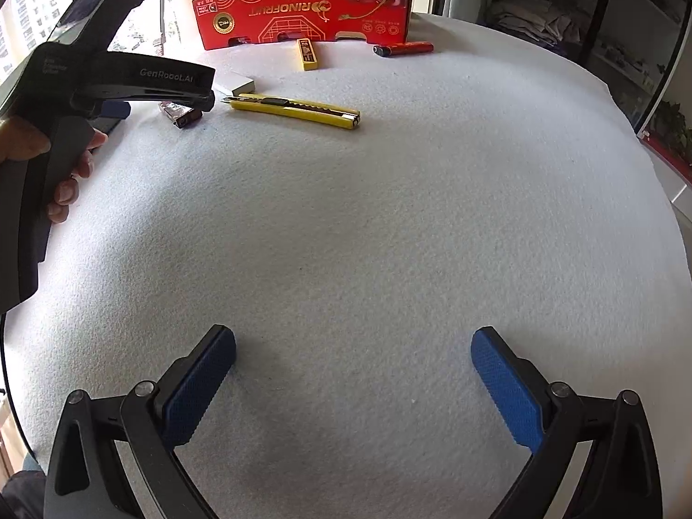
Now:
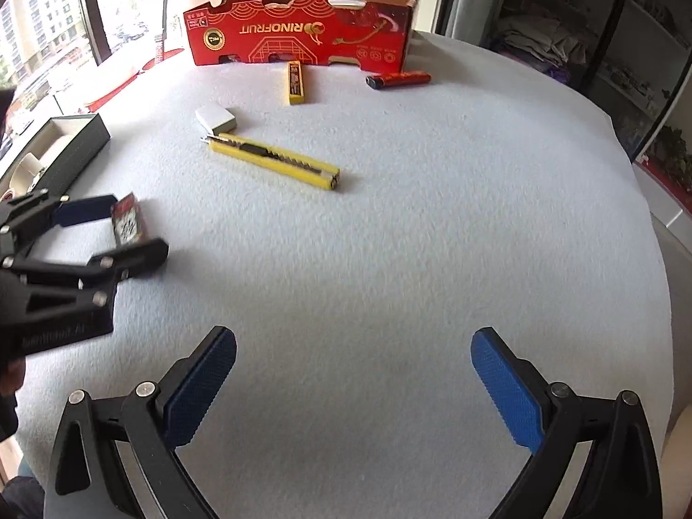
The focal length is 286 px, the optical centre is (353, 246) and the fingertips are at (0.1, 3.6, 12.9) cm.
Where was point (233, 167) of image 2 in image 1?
[255, 119]
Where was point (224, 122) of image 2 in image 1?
[243, 84]
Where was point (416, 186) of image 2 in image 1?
[431, 127]
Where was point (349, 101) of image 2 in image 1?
[360, 66]
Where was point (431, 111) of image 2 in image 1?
[437, 72]
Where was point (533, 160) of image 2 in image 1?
[537, 112]
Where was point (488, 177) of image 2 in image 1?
[496, 122]
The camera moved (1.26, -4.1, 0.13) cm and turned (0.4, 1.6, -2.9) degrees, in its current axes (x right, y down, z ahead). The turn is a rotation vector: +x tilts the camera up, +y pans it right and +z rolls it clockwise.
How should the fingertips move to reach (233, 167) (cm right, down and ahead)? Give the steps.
In image 1: (255, 119)
Lens distortion: too large to triangulate
Depth by eye ≈ 18.9 cm
Right of the camera ≈ -8.7 cm
Down from the camera ≈ -5.7 cm
From the fingertips = (right, down, depth) - fingertips = (-8.7, -5.7, 18.9) - (0.1, 3.6, 12.9) = (-8.8, -9.3, 6.0) cm
Would the fingertips close on that exact spot? no
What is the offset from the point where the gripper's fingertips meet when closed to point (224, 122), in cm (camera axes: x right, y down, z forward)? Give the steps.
In image 1: (243, 84)
Lens distortion: too large to triangulate
Depth by eye ≈ 20.3 cm
Right of the camera ≈ -10.7 cm
Down from the camera ≈ -10.3 cm
From the fingertips = (right, down, depth) - fingertips = (-10.7, -10.3, 20.3) - (0.1, 3.6, 12.9) = (-10.8, -13.9, 7.4) cm
Would the fingertips close on that exact spot? no
